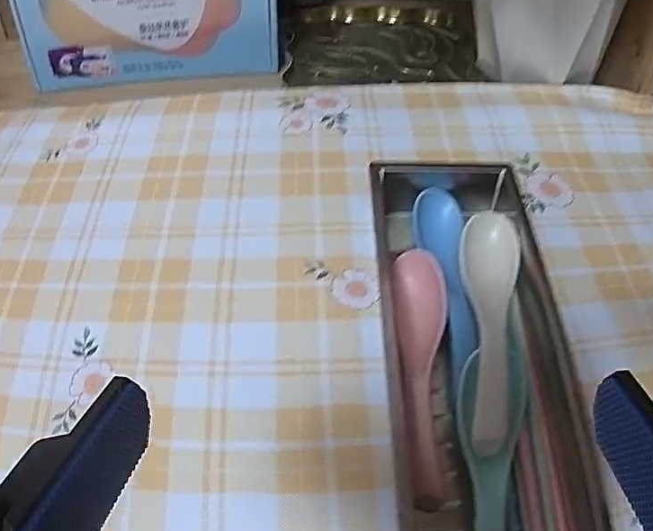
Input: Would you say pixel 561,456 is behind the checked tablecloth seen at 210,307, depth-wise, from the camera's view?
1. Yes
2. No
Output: 2. No
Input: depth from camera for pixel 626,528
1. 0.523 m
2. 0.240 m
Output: 2. 0.240 m
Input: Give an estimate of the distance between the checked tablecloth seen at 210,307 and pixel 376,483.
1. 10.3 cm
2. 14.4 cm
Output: 2. 14.4 cm
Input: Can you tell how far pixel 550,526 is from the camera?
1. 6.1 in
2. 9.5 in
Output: 2. 9.5 in
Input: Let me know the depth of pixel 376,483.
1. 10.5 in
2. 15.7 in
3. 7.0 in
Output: 1. 10.5 in
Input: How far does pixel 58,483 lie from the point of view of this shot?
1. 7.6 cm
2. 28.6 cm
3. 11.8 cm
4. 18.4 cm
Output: 1. 7.6 cm
